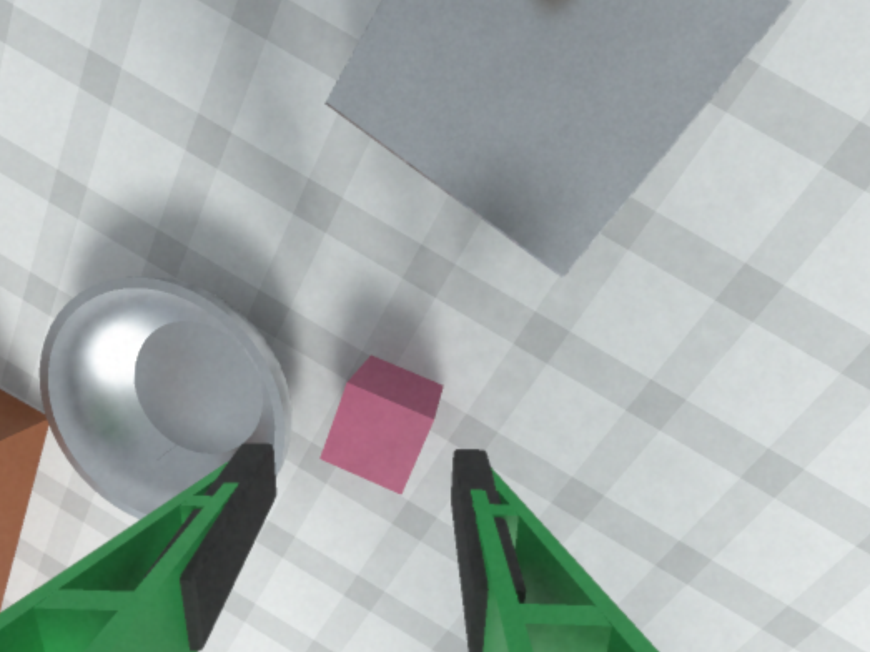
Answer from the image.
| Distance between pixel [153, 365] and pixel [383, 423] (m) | 0.089 |
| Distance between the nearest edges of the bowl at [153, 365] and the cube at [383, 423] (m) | 0.012 |
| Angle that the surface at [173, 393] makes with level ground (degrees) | 0 |
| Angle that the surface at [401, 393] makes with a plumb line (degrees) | 0 |
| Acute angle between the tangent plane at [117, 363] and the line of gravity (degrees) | 56 |
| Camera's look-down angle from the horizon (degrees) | 75 |
